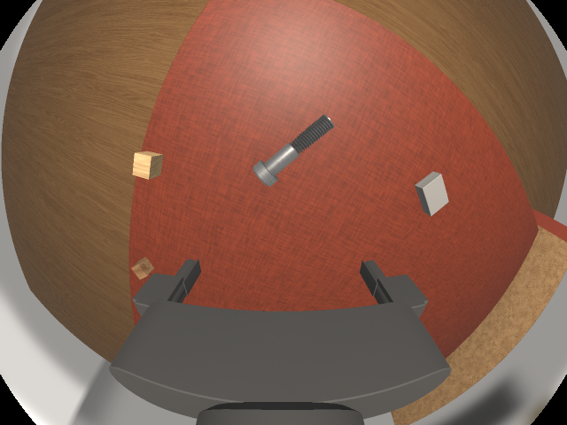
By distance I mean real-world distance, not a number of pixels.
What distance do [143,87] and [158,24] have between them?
44.4 centimetres

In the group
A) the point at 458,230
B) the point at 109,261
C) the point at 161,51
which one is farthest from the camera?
the point at 109,261

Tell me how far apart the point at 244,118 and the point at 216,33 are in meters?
0.107

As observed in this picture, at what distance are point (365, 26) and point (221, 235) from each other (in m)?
0.290

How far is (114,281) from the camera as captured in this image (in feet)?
4.243

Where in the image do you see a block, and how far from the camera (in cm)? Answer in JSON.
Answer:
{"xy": [431, 193], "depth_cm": 18.8}

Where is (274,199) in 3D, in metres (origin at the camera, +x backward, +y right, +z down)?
(-0.208, -0.010, -0.013)

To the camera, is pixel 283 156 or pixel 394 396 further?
pixel 283 156

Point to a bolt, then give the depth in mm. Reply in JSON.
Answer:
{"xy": [291, 150], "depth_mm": 172}

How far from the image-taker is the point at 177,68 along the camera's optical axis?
0.516ft

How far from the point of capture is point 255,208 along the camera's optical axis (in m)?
0.211

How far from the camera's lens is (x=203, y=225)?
0.712ft

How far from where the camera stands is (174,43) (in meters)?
0.745

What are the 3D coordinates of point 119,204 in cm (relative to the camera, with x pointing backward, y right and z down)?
(-106.1, -111.4, -5.1)

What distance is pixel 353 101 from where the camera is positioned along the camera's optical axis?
173 millimetres

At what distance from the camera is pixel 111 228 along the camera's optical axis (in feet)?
3.677

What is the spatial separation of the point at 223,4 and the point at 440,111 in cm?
27.8

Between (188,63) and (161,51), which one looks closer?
(188,63)

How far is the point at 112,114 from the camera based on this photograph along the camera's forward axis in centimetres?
85.8

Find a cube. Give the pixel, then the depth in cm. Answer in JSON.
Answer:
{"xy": [147, 165], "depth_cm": 16.9}
